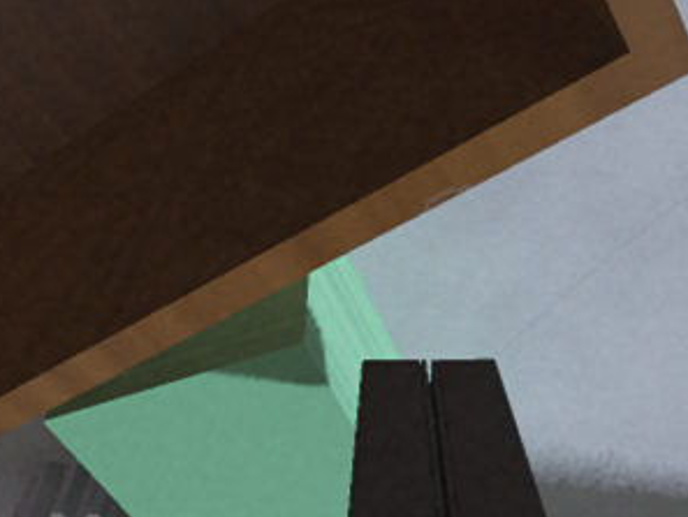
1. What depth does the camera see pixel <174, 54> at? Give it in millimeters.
Around 126 millimeters.
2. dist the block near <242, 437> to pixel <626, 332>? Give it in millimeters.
That's roughly 93 millimeters.
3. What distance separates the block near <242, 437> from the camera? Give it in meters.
Approximately 0.124 meters.
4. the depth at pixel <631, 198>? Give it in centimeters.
Its depth is about 14.6 centimeters.
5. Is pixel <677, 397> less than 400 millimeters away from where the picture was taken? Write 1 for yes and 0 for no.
1
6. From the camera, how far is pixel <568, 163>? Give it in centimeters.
Depth: 14.1 centimeters.
